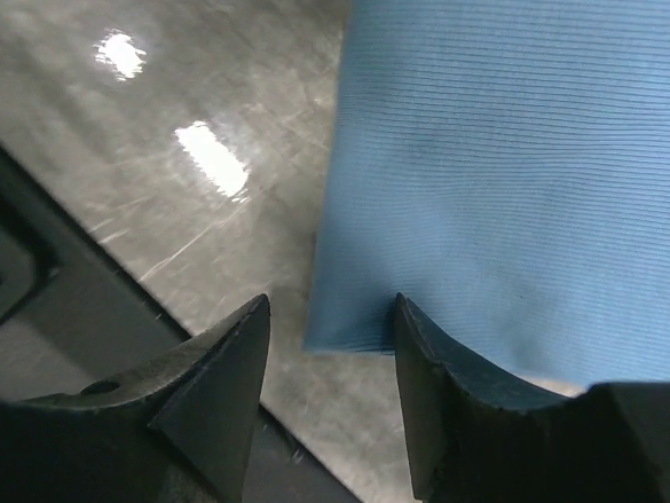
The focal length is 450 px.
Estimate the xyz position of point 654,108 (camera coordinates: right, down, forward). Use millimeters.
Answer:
(91, -41, 125)

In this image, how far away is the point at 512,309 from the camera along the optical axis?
0.485 ft

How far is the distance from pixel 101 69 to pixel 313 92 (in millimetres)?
66

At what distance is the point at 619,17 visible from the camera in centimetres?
11.9

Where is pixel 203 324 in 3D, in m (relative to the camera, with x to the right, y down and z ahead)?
(-0.047, 0.026, 0.161)

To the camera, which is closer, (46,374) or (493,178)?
(493,178)

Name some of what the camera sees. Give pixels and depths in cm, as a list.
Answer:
- black rail (40, 289): 15.3 cm

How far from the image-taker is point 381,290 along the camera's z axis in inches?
5.81

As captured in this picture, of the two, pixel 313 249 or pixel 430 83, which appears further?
pixel 313 249

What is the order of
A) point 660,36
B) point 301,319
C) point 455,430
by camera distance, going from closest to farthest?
point 455,430 → point 660,36 → point 301,319

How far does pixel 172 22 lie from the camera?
0.137 meters

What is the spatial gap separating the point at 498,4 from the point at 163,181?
4.45 inches

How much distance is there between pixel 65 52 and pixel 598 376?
200mm

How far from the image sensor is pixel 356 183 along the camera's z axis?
0.140 metres

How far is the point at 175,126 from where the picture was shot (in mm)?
144

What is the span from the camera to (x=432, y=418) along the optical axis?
81 millimetres

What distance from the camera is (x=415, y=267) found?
0.146 m

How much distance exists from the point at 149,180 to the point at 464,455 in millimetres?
128
